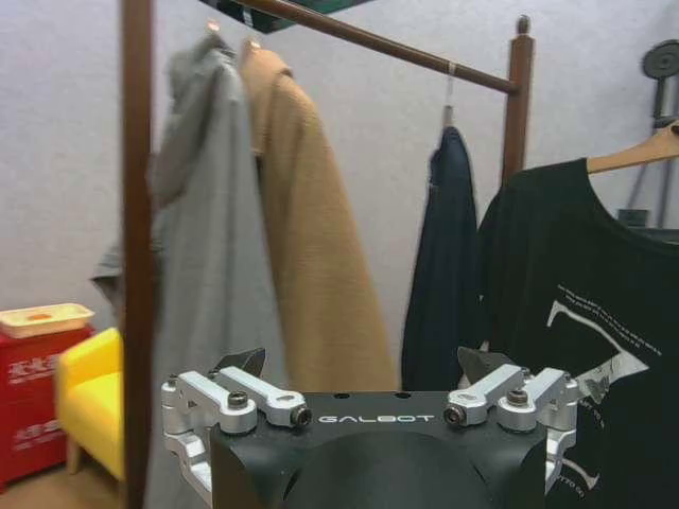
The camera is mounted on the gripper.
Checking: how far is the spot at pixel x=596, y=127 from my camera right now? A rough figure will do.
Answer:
about 45 inches
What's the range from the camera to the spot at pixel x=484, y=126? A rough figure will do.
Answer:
about 52 inches
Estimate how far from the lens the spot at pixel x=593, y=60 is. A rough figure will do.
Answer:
about 45 inches
